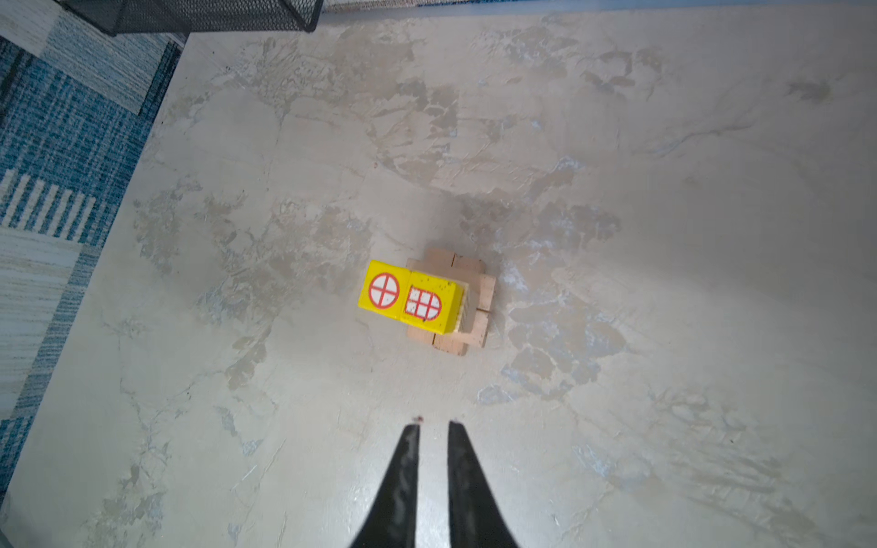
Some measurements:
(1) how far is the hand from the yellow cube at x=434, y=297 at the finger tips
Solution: 90 mm.
